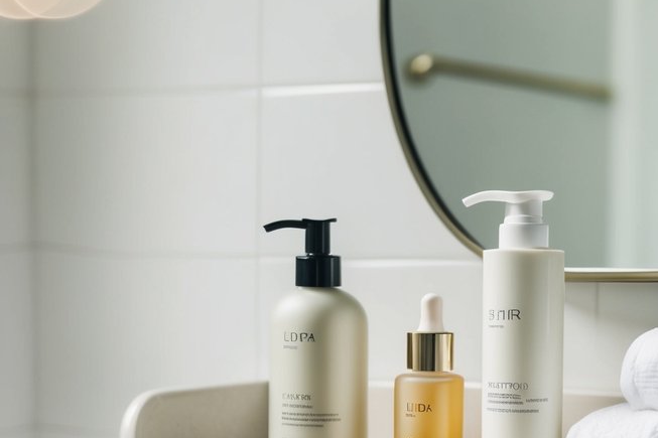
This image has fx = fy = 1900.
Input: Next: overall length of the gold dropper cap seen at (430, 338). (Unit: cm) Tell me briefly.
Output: Looks like 4.7 centimeters.
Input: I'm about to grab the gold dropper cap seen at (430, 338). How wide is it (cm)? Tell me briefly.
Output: That'd be about 2.8 centimeters.
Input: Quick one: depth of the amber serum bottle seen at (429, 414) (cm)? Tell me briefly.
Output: 117.7 centimeters.
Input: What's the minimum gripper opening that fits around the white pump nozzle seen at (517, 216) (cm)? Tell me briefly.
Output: 5.0 centimeters or so.
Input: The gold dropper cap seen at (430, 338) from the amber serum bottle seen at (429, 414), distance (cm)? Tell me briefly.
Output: Just about 4.6 centimeters.
